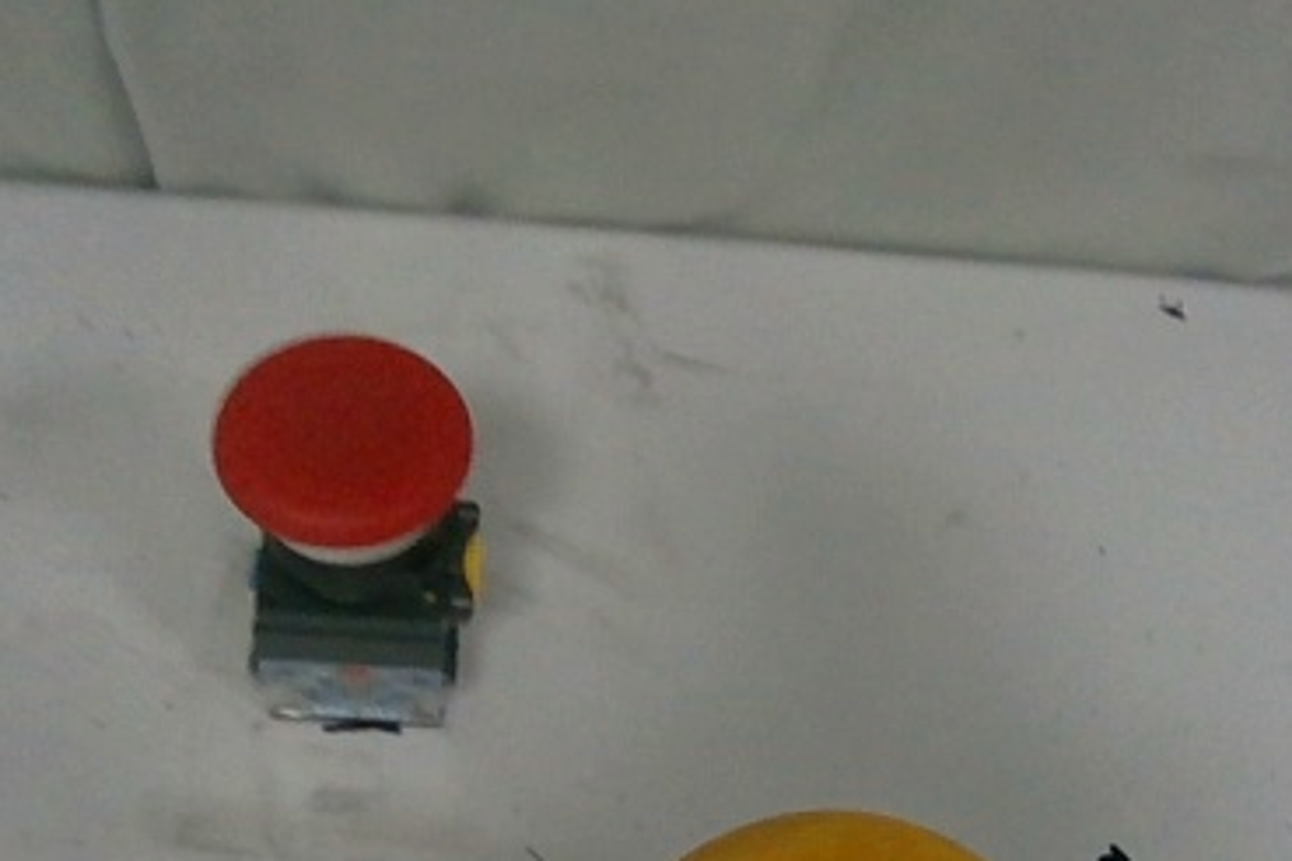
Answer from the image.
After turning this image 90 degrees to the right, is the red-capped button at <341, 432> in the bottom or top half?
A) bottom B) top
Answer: B
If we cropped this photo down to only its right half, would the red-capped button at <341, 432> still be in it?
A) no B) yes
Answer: A
